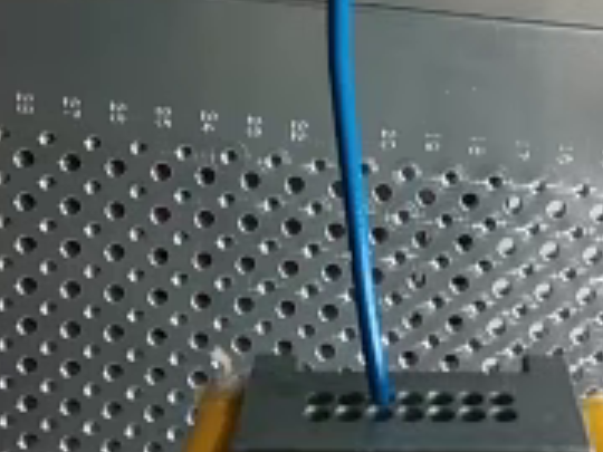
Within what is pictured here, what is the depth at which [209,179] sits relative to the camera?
1.524 feet

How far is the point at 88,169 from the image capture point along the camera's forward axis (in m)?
0.464

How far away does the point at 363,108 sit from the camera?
0.446m

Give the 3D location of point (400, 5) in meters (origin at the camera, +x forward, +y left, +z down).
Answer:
(0.433, -0.042, -0.094)

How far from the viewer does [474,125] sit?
444 mm

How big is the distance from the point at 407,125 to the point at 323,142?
0.125ft

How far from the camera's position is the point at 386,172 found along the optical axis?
45.3 centimetres

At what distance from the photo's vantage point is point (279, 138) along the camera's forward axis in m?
0.453

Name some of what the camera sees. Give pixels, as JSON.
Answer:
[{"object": "thin blue cable", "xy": [353, 145]}, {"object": "grey rectangular connector", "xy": [413, 423]}]

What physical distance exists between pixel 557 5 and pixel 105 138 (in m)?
0.206

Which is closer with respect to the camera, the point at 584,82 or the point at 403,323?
the point at 584,82

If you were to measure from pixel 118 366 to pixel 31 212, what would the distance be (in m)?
0.083

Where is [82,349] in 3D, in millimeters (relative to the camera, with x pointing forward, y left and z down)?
(488, 103, 59)

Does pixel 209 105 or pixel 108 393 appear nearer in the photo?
pixel 209 105

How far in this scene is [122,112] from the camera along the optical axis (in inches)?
17.96

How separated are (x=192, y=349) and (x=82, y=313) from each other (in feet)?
0.176

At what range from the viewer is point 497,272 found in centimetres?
46.1

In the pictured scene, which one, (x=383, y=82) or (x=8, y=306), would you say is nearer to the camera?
(x=383, y=82)
